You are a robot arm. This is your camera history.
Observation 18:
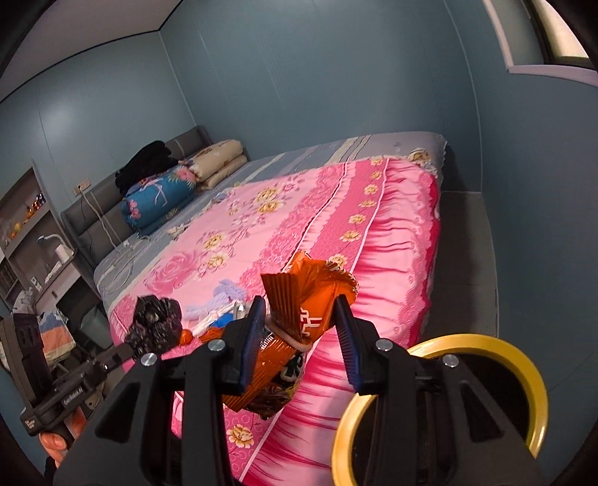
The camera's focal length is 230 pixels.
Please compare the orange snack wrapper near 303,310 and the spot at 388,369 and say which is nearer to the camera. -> spot at 388,369
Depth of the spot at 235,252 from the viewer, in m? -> 0.782
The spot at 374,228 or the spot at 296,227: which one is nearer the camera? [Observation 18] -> spot at 374,228
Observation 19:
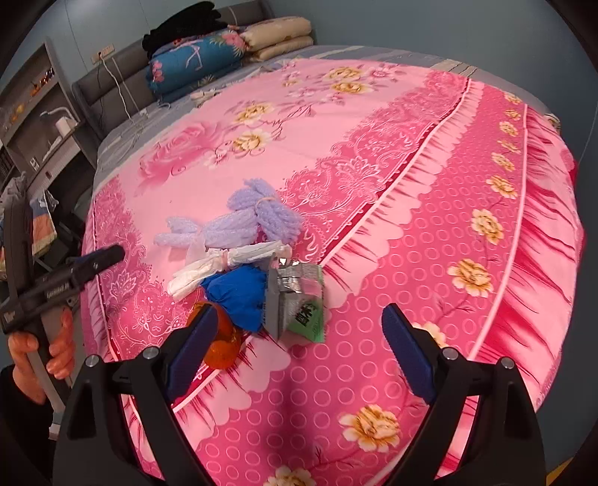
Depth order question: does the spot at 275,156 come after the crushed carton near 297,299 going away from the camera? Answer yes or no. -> Yes.
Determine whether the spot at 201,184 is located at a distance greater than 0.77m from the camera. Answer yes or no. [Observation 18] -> Yes.
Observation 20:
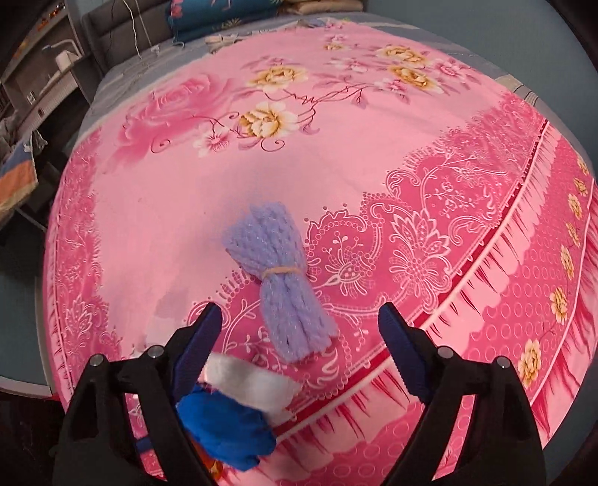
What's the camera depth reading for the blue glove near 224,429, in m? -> 0.110
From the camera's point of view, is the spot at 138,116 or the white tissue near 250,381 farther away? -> spot at 138,116
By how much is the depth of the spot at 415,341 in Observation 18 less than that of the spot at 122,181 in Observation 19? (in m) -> 0.159
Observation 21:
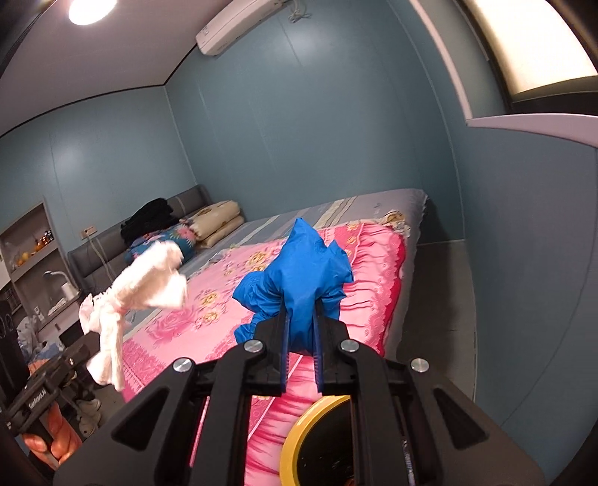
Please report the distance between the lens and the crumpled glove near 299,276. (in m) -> 0.111
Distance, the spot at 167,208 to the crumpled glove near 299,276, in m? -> 2.114
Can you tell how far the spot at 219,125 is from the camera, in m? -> 2.087
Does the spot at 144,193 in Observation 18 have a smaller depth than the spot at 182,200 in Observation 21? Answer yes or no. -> Yes.
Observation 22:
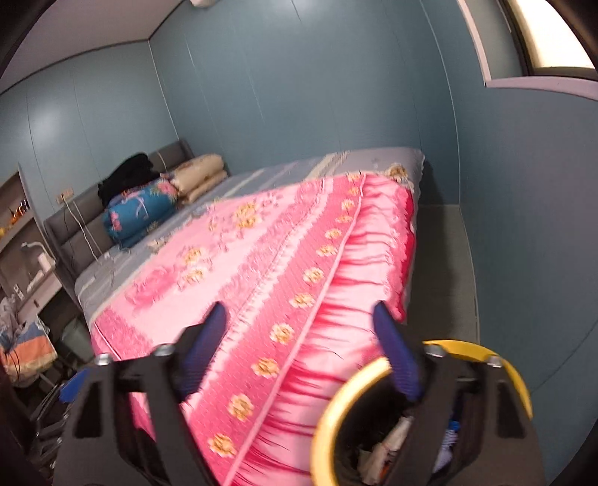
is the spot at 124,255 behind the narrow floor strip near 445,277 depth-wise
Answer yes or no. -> Yes.
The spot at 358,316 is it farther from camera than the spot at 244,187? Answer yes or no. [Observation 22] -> No.
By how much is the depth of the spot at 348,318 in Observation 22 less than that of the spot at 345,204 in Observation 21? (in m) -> 1.215
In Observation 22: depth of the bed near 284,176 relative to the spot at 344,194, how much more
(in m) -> 0.666
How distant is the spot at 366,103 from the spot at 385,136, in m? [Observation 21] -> 0.274
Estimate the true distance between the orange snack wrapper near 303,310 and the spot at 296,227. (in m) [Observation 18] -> 0.606
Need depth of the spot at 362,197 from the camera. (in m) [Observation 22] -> 0.803
